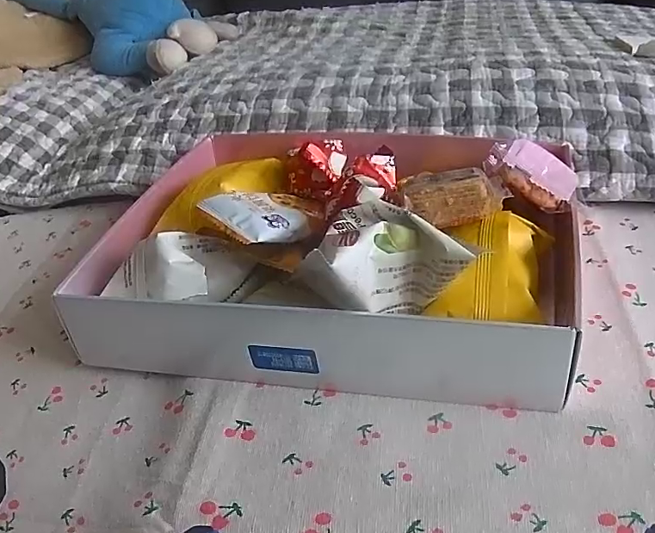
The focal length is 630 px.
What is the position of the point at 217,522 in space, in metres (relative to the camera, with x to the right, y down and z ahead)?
(-0.044, 0.094, 0.226)

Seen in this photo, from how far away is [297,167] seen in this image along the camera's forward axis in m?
0.386

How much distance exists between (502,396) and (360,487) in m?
0.072

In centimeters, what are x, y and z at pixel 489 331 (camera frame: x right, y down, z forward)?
(6.2, 2.5, 24.0)

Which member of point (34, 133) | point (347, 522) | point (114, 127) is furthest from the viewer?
point (34, 133)

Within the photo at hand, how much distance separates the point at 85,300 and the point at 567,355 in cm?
22.0

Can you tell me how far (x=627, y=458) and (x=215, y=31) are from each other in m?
0.716

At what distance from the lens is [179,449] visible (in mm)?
263

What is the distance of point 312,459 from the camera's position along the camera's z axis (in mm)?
249

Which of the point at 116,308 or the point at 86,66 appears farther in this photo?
the point at 86,66

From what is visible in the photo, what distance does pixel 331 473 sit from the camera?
0.791 ft

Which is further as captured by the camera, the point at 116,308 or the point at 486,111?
the point at 486,111

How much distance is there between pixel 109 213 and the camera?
493 mm

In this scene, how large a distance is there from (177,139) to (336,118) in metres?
0.129

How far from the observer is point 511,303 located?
0.869 feet

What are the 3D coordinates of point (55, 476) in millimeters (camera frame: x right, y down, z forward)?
(-129, 90, 267)

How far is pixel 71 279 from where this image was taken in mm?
315

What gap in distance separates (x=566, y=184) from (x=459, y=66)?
0.206 metres

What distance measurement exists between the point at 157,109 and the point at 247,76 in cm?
8.3

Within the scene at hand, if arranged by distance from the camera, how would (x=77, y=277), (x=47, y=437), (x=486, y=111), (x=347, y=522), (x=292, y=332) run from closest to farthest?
(x=347, y=522), (x=292, y=332), (x=47, y=437), (x=77, y=277), (x=486, y=111)

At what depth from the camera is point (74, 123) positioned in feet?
2.049

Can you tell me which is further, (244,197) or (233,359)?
(244,197)

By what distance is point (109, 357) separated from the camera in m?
0.314
